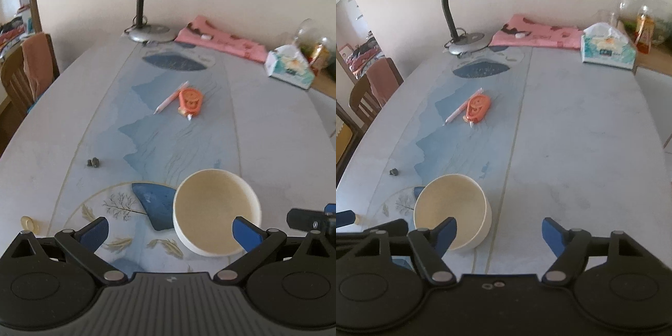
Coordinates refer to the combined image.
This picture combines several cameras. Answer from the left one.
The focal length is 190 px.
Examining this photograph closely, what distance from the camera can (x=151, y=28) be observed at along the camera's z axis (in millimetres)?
597

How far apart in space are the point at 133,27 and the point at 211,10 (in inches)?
14.11

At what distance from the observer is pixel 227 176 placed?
251mm

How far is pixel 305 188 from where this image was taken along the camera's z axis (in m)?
0.32

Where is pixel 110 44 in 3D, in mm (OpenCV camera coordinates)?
(-207, -446, 573)

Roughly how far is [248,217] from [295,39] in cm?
73.4

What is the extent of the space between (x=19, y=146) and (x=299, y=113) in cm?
70.7

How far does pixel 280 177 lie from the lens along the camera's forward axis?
1.065 feet

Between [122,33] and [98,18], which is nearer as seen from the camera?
[122,33]

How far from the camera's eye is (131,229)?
262 millimetres

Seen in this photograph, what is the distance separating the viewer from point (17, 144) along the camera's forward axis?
0.32 meters

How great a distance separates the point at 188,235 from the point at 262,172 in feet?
0.67

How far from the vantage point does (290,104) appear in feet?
1.50

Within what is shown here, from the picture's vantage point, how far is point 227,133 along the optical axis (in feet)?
1.22

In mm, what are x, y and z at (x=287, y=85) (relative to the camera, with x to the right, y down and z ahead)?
(402, -282, 518)

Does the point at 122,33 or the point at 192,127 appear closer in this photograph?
the point at 192,127

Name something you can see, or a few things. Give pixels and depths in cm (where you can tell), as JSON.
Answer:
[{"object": "orange correction-tape dispenser", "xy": [190, 100], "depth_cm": 39.4}, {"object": "chair", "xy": [12, 72]}, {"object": "pink pen", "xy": [171, 98], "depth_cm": 39.9}, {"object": "cream bowl", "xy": [216, 210], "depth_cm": 25.1}]
